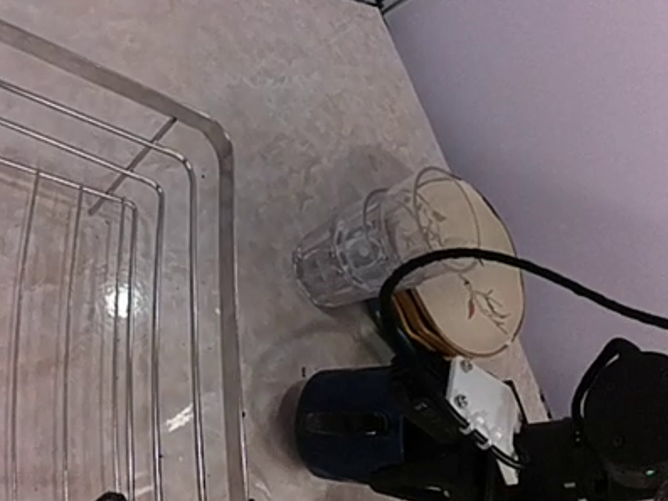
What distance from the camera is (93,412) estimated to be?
12.87 inches

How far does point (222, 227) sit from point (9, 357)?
14.5 centimetres

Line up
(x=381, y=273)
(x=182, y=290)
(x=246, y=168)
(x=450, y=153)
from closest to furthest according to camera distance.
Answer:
(x=182, y=290), (x=381, y=273), (x=246, y=168), (x=450, y=153)

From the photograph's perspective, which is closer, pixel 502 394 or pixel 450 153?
pixel 502 394

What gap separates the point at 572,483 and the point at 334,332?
257mm

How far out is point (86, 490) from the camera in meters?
0.305

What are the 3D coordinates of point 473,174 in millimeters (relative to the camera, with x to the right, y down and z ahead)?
(204, -112, 850)

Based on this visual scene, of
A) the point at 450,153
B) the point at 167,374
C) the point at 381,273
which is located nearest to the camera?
the point at 167,374

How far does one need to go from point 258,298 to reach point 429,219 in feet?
0.504

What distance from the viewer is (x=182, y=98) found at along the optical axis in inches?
18.35

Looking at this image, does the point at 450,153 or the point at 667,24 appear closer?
the point at 667,24

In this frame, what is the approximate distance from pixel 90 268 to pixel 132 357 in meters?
0.062

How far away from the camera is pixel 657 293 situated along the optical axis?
2.346ft

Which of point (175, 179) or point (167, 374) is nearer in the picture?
point (167, 374)

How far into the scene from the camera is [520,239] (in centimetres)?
82.3

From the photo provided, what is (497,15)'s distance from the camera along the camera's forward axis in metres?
0.780

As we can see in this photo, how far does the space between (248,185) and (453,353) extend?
0.240 meters

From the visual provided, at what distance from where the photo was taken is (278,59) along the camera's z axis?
583mm

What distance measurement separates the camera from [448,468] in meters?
0.326

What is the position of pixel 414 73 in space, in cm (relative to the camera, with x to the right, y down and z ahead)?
(12.1, -27.1, 87.6)

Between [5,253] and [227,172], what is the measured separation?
0.472 ft

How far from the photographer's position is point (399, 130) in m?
0.725

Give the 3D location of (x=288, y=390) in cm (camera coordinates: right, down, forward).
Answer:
(-3.6, 10.8, 44.9)
